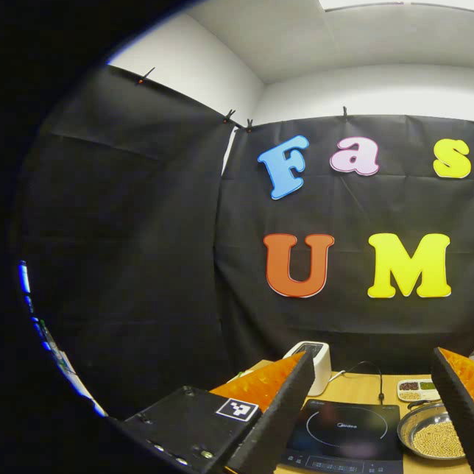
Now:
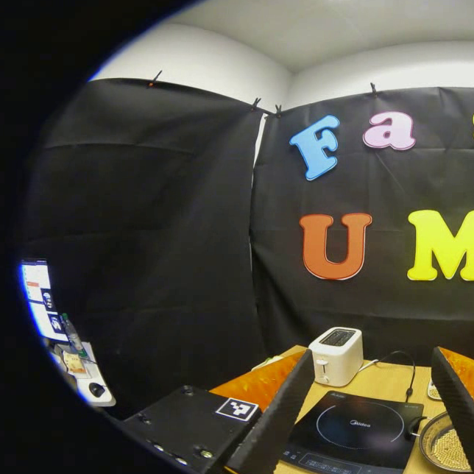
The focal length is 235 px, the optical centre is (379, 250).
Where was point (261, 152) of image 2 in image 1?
[228, 167]
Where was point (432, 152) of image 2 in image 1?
[393, 179]
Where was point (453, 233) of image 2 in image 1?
[410, 255]
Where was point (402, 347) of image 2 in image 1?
[366, 358]
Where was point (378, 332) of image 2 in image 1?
[341, 346]
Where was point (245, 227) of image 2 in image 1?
[209, 242]
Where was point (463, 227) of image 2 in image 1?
[419, 249]
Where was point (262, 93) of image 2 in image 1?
[236, 104]
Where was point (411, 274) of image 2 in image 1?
[371, 292]
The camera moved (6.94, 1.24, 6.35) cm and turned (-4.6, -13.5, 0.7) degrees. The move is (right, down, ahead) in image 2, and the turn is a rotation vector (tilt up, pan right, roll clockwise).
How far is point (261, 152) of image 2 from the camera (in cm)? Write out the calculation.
Match in image 1: (228, 167)
Lens distortion: too large to triangulate
Depth ≈ 102.4 cm
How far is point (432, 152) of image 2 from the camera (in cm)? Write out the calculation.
Match in image 1: (393, 179)
Lens distortion: too large to triangulate
Depth ≈ 83.8 cm
